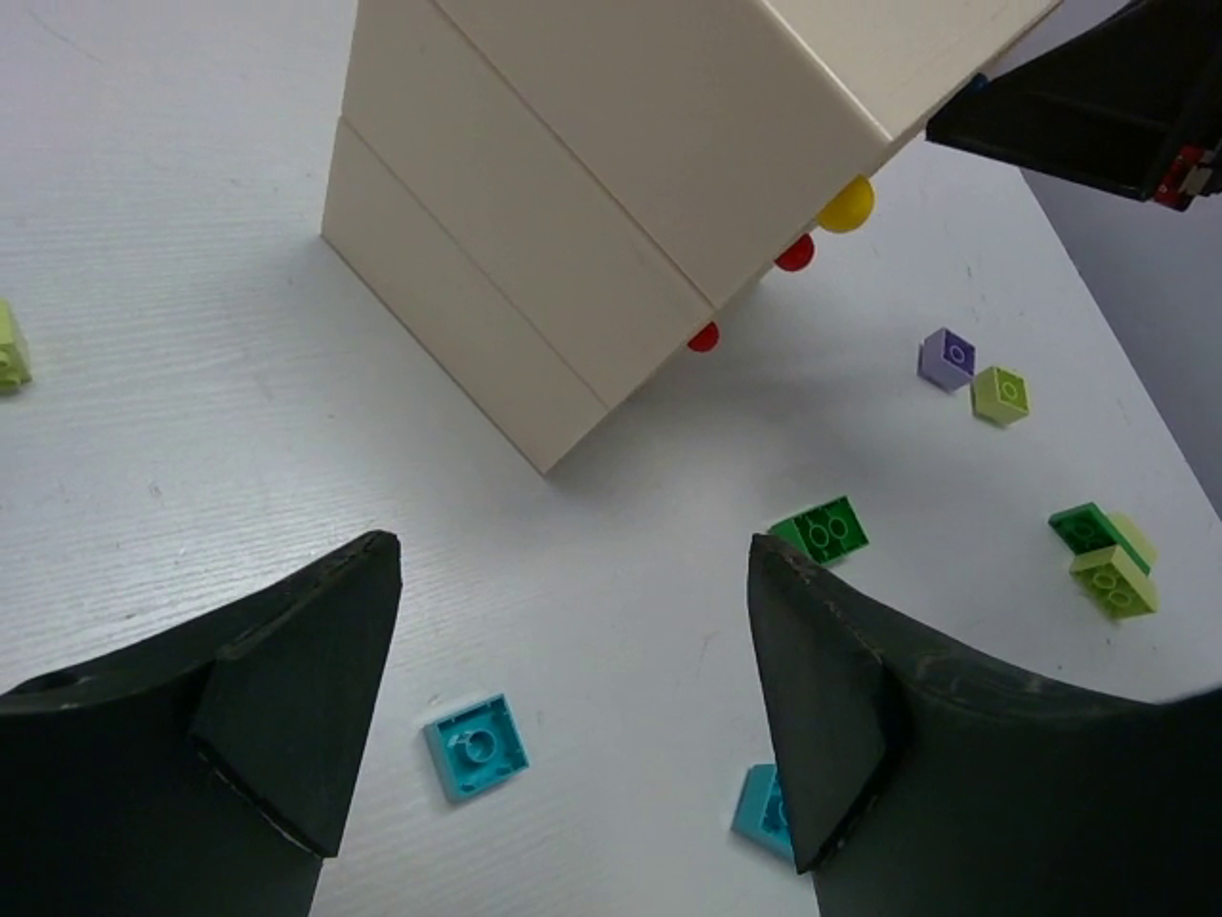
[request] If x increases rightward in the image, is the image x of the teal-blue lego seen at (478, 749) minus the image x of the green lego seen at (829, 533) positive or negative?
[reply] negative
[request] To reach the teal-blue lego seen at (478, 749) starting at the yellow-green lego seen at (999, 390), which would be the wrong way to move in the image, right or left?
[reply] right
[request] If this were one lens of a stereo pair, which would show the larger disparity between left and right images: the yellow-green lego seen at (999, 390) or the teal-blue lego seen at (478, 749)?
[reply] the teal-blue lego
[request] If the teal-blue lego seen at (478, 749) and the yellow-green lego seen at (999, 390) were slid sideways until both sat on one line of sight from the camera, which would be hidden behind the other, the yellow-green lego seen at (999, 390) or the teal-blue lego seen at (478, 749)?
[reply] the yellow-green lego
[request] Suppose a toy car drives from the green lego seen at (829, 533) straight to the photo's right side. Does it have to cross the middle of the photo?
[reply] no
